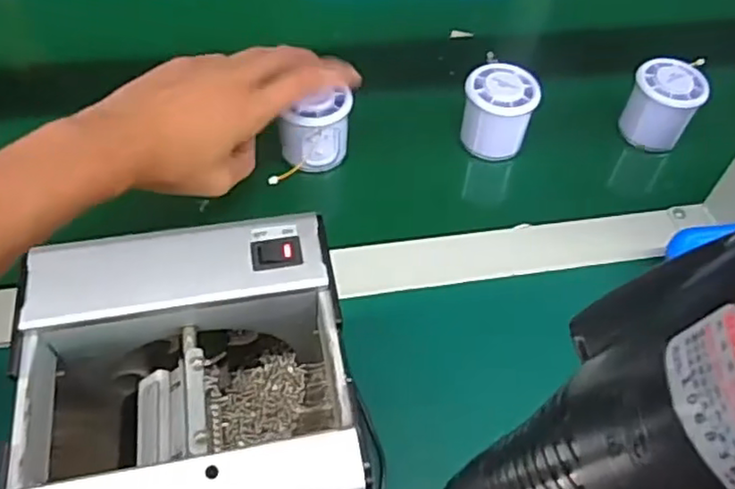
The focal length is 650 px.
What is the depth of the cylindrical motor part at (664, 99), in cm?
54.5
